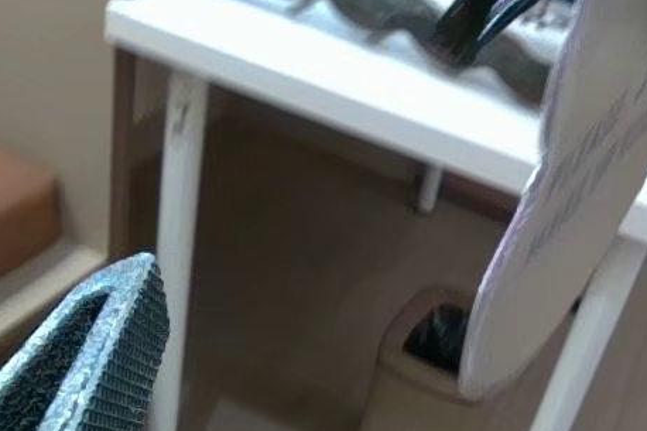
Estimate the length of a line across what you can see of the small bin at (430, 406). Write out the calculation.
Actual size ~ 16.4 cm
Edge pixels: (370, 391), (486, 420)
Size in the image = sqrt((486 - 370)**2 + (420 - 391)**2) = 120 px
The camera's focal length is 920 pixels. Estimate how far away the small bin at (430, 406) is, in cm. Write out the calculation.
Distance from the camera = focal length * actual size / size in the image = 920 * 16.4 / 120 = 125.7 cm
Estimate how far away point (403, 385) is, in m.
1.241
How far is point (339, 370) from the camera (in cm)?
160.8
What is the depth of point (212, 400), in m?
1.481
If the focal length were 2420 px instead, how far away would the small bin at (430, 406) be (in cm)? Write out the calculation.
Distance from the camera = focal length * actual size / size in the image = 2420 * 16.4 / 120 = 330.7 cm
